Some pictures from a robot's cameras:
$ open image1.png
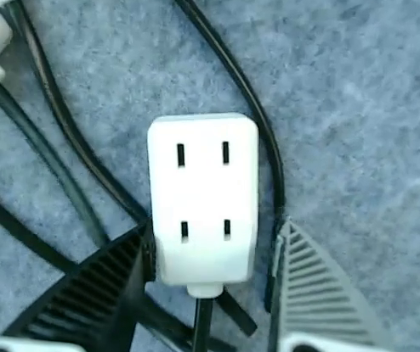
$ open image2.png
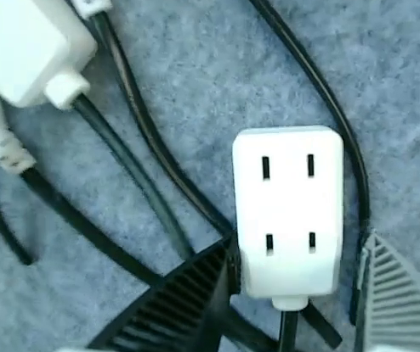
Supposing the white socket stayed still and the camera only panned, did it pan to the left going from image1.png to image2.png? yes
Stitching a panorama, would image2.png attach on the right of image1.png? no
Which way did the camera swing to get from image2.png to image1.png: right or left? right
